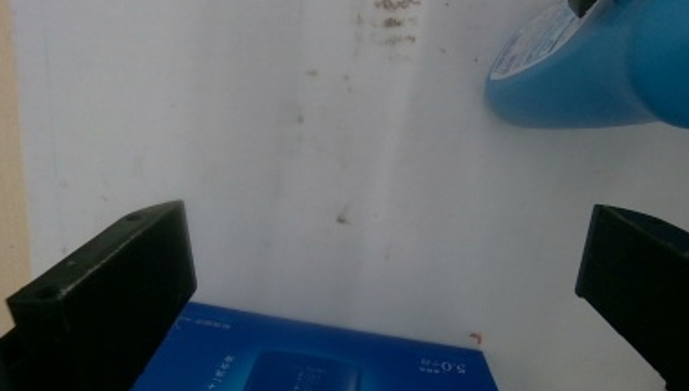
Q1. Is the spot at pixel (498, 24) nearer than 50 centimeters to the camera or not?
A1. yes

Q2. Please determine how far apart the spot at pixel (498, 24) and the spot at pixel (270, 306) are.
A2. approximately 25.5 centimeters

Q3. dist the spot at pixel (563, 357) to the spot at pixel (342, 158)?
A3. approximately 22.4 centimeters

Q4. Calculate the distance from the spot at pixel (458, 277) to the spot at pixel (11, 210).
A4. approximately 35.0 centimeters

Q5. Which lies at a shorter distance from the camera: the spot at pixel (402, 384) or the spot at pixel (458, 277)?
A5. the spot at pixel (402, 384)

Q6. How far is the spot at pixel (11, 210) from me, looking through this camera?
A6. approximately 30.8 centimeters

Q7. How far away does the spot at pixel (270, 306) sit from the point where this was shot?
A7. approximately 30.3 centimeters

